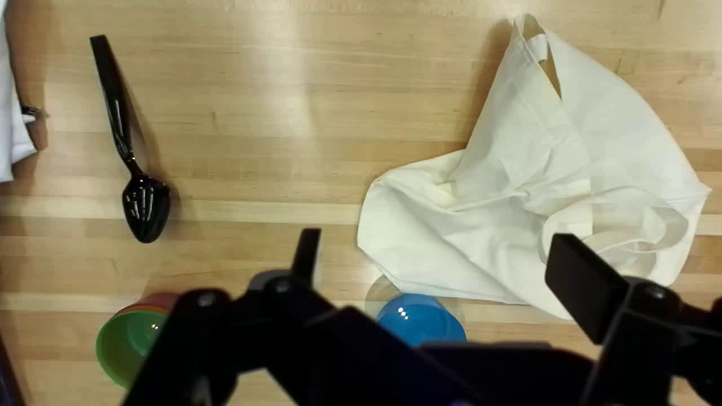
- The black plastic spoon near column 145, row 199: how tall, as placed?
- As it sits, the black plastic spoon near column 145, row 199 is 3.8cm tall.
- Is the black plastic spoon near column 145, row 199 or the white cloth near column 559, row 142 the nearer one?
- The nearer to the camera, of the black plastic spoon near column 145, row 199 and the white cloth near column 559, row 142, is the white cloth.
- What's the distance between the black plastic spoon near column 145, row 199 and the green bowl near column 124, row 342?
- Measured in 3D, the distance from the black plastic spoon near column 145, row 199 to the green bowl near column 124, row 342 is 20.3cm.
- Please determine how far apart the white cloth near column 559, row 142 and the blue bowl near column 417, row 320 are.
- A straight line from the white cloth near column 559, row 142 to the blue bowl near column 417, row 320 would be 26.6cm long.
